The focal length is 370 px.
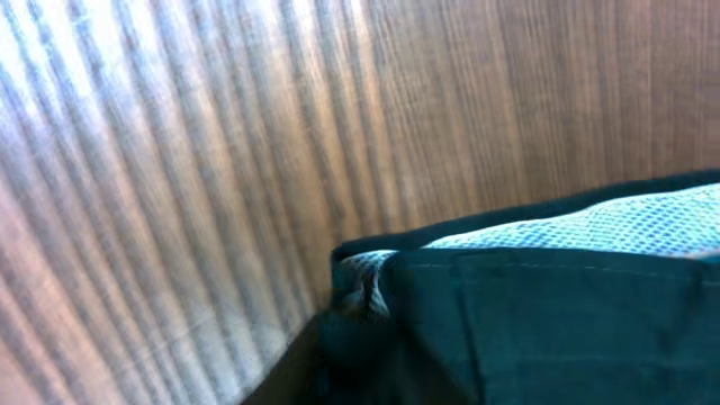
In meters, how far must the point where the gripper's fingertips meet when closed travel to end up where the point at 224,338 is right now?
0.035

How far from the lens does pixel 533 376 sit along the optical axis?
10.3 centimetres

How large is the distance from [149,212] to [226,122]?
0.090 ft

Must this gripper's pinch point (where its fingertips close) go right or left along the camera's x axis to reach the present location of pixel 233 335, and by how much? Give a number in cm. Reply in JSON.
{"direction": "left", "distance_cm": 3.3}

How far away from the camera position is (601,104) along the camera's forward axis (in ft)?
0.305

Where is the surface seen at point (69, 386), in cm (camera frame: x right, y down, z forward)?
(-7.5, 4.7, 9.3)

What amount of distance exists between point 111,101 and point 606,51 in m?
0.114

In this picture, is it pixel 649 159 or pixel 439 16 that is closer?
pixel 439 16

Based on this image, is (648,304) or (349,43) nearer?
(349,43)

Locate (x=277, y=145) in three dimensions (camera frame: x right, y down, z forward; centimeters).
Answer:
(-1.9, -1.3, 8.3)

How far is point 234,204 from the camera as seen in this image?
3.36 inches

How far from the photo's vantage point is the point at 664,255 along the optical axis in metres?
0.098

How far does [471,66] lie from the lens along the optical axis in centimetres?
8.5

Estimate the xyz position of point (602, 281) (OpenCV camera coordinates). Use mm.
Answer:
(65, 21, 97)

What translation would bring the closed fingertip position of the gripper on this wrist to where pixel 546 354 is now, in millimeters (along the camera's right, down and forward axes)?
(53, 9, 7)

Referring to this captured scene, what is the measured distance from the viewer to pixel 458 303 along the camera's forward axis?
0.095 metres

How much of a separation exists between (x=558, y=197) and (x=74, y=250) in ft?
0.397

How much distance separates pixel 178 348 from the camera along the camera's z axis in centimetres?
9.4

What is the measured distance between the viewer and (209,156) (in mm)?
81

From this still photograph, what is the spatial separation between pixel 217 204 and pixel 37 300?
4.8cm

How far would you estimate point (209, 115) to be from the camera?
7.8 centimetres

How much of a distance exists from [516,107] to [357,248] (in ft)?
0.173

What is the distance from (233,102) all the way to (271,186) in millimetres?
20

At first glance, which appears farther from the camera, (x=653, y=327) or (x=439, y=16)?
(x=653, y=327)
